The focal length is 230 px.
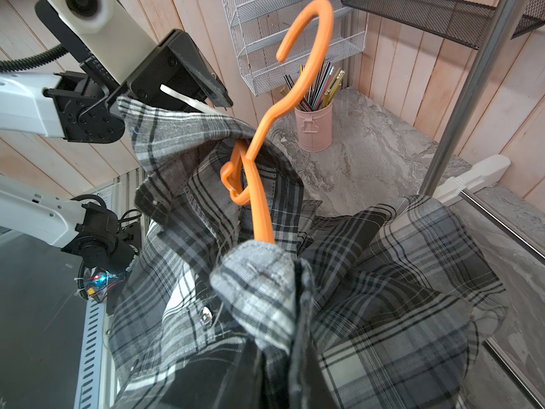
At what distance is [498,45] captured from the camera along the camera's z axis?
0.741ft

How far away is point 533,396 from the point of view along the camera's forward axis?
276 mm

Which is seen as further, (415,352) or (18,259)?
(18,259)

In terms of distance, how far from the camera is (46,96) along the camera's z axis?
0.244 metres

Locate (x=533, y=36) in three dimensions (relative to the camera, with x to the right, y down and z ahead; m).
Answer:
(0.418, -0.249, 0.350)

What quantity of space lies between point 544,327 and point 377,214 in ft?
0.983

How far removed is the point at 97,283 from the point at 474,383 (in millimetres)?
663

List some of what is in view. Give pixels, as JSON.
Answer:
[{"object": "smooth orange plastic hanger", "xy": [258, 197]}]

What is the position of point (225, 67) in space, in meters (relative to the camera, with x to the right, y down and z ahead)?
(-0.132, -0.361, 0.644)

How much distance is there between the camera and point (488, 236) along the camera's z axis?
394 mm

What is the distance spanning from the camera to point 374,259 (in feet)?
0.855

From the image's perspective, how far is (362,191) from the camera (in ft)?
1.672

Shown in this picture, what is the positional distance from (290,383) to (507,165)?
58.6cm

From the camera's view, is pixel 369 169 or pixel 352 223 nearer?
pixel 352 223

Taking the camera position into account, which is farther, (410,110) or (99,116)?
(410,110)

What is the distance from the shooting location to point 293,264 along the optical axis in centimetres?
8.5

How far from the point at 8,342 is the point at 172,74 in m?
0.642

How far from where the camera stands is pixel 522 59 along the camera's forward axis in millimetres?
374
